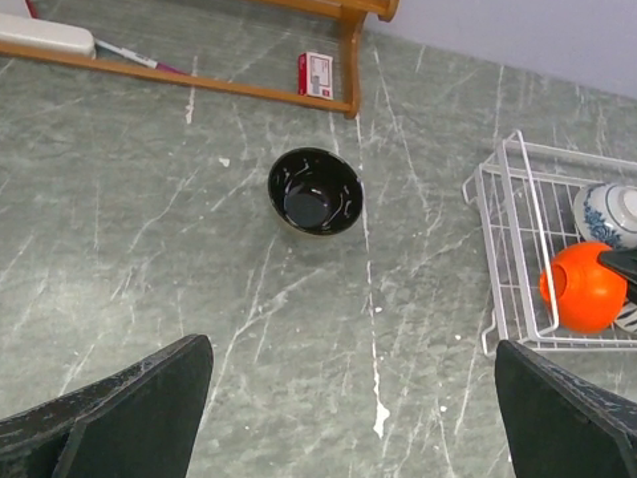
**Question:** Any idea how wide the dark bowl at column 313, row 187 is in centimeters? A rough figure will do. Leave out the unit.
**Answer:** 11

